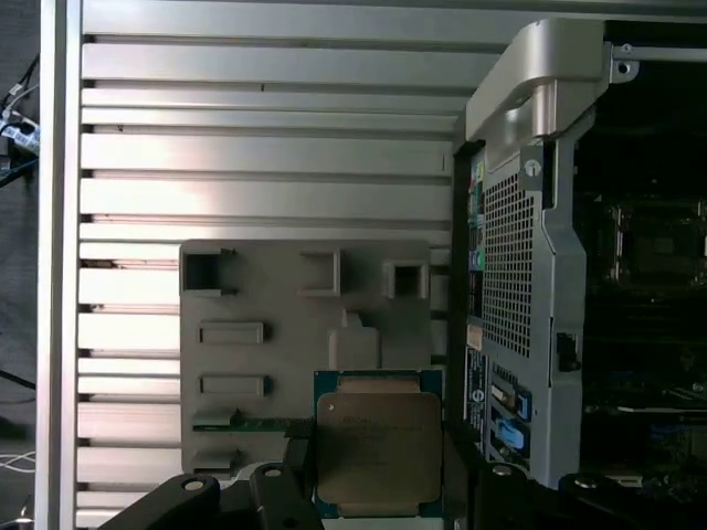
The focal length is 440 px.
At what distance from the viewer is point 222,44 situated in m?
0.38

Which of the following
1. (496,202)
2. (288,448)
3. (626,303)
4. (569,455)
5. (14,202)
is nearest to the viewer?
(288,448)

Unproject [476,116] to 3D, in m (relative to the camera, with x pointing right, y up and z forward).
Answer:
(0.086, 0.107, 0.302)

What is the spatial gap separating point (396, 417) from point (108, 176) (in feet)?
1.18

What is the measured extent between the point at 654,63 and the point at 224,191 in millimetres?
314

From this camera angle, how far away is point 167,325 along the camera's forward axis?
38.2 centimetres

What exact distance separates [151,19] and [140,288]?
238mm

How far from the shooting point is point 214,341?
1.199ft

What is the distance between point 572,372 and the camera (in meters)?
0.22

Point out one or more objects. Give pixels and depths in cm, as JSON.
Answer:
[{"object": "socket", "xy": [663, 244], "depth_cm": 36.9}, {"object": "fixture plate", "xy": [277, 320], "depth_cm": 37.7}, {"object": "cpu", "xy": [378, 443], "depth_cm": 14.3}]

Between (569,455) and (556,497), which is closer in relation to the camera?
(556,497)

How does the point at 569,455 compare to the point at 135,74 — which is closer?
the point at 569,455

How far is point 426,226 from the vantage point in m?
0.39

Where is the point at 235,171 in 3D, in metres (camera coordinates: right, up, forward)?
(-0.103, 0.087, 0.383)

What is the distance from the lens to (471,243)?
0.36 meters

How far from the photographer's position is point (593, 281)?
370mm

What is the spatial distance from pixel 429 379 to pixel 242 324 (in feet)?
0.80

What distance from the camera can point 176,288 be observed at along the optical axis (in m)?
0.38
